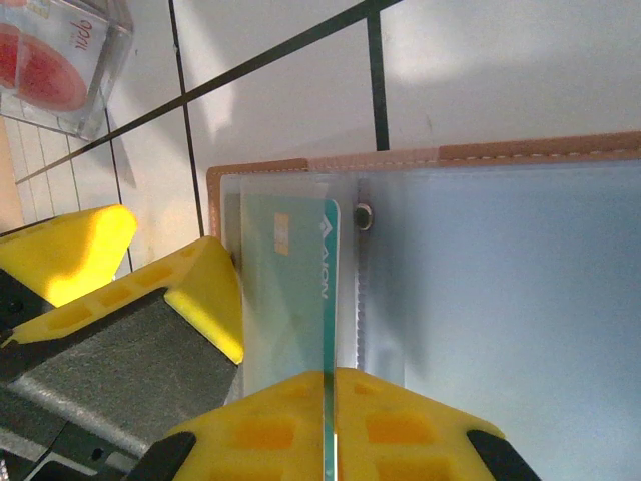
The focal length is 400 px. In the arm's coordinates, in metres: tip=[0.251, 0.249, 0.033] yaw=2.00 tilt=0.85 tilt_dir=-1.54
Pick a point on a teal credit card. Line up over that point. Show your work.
Teal credit card: at (290, 291)
Spot straight below the gripper: (374, 367)
Error right in the picture ≈ -0.017 m
Error up in the picture ≈ 0.020 m
Picture right, in the arm's axes = (cos(yaw), sin(yaw)) = (cos(2.00), sin(2.00)) = (-0.416, 0.909)
Picture up, in the arm's axes = (-sin(yaw), cos(yaw)) = (-0.909, -0.416)
Move = error right × picture right + error up × picture up = -0.017 × (-0.416, 0.909) + 0.020 × (-0.909, -0.416) = (-0.011, -0.024) m
Target = tip + move = (0.251, 0.249) + (-0.011, -0.024) = (0.240, 0.225) m
Distance to move = √((-0.011)² + (-0.024)²) = 0.026 m
Lined up before the move (within 0.02 m)? 0.026 ≥ 0.02, so no
